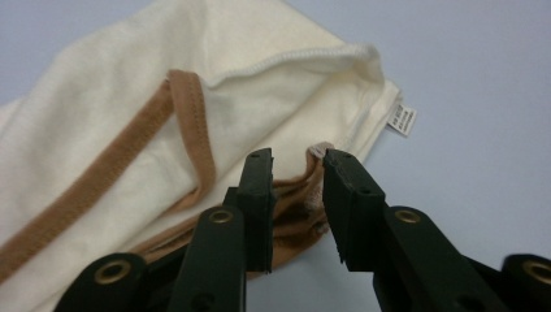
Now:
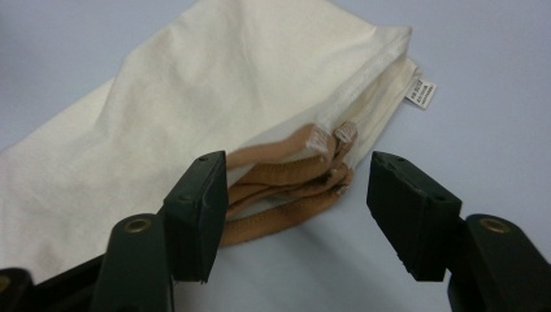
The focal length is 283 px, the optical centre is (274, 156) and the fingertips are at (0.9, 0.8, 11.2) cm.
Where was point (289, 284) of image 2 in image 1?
out of view
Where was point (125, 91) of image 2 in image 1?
[50, 96]
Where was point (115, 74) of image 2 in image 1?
[39, 75]
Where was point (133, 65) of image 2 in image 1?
[64, 64]
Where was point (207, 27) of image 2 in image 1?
[164, 29]
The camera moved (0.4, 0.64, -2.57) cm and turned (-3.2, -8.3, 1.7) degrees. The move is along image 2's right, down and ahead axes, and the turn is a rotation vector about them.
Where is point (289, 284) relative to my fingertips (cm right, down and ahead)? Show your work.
In image 1: out of view, so can't triangulate
Depth by eye ≈ 13.2 cm
Right of the camera = (x − centre x) × depth ÷ focal length = (289 − 274) × 13.2 ÷ 283 = 0.7 cm
Down from the camera = (y − centre y) × depth ÷ focal length = (284 − 156) × 13.2 ÷ 283 = 6.0 cm
From the fingertips = (right, down, depth) − fingertips = (0.7, 6.0, 13.2) − (0.9, 0.8, 11.2) = (-0.2, 5.2, 2.0) cm
Is that point where the fingertips would close? no
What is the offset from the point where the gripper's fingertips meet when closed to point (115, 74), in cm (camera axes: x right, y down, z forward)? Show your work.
In image 1: (39, 75)
Lens distortion: small
Without the rotation = (39, 75) rotated by (3.2, 8.3, -1.7) degrees = (96, 73)
Parallax in x = 96 − 115 = -19 px
Pixels from centre = 96 − 274 = -178 px
Depth = (focal length × move right − pixels from centre × move ahead) ÷ parallax = (283 × 0.4 − (-178) × (-2.57)) ÷ (-19) = (113.2 − 457.46) ÷ (-19) = -344.26 ÷ (-19) = 18.1 cm
Right of the camera = (x − centre x) × depth ÷ focal length = (115 − 274) × 18.1 ÷ 283 = -10.2 cm
Down from the camera = (y − centre y) × depth ÷ focal length = (74 − 156) × 18.1 ÷ 283 = -5.2 cm
From the fingertips = (right, down, depth) − fingertips = (-10.2, -5.2, 18.1) − (0.9, 0.8, 11.2) = (-11.1, -6.0, 6.9) cm
Is that point where the fingertips would close? no
